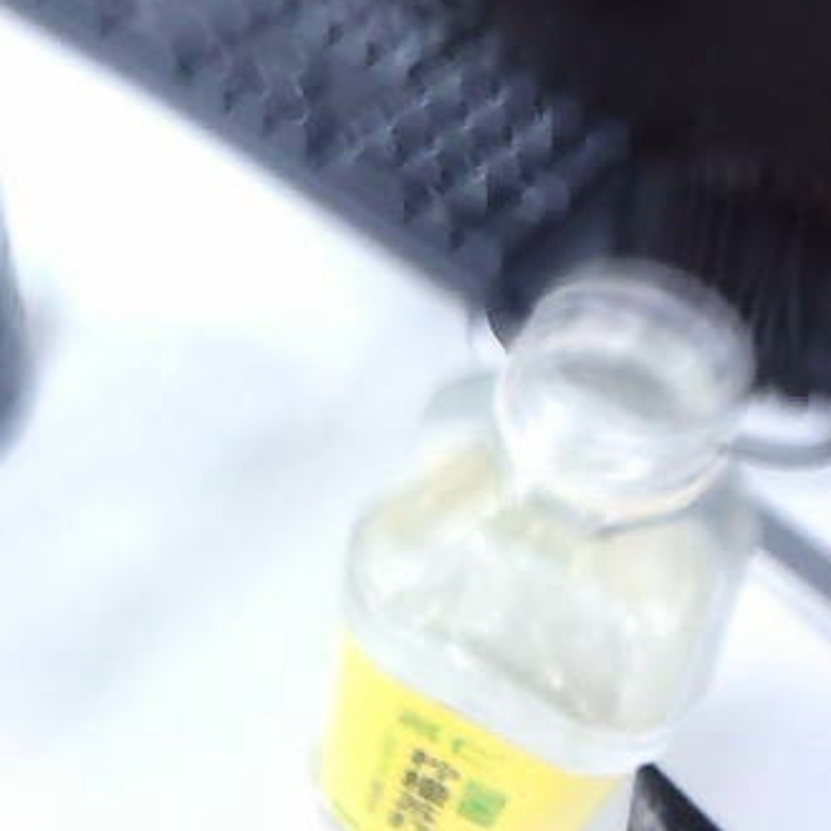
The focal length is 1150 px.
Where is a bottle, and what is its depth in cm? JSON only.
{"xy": [544, 577], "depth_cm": 17.0}
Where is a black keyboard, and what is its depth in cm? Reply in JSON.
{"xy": [359, 69], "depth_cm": 42.8}
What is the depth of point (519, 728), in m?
0.177
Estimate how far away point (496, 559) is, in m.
0.173
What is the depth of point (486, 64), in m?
0.433
